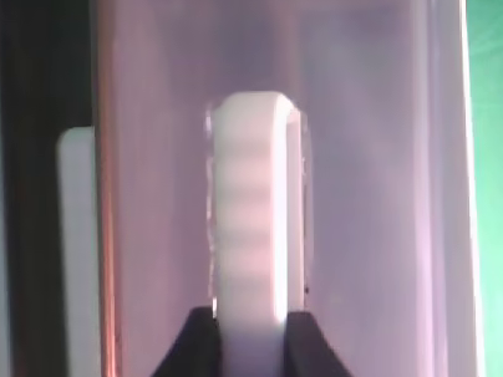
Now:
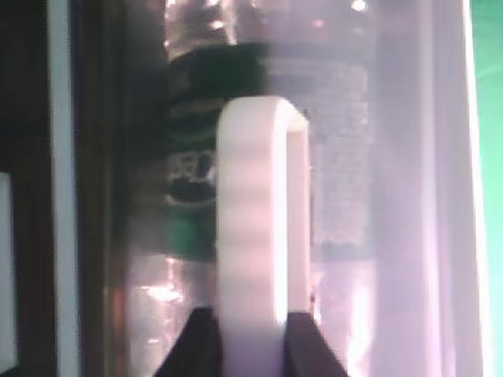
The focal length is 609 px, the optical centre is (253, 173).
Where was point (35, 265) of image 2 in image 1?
out of view
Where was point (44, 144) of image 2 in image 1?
out of view
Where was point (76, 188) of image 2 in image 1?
[9, 157]
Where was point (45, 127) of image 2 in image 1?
out of view
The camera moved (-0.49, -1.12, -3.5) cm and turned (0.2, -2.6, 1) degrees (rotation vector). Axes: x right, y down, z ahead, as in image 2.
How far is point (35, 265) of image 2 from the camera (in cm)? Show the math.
Same point in image 1: out of view, so can't triangulate
Depth by eye: about 30.5 cm
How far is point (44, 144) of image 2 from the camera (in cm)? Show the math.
Same point in image 1: out of view, so can't triangulate
Depth by eye: about 30.8 cm
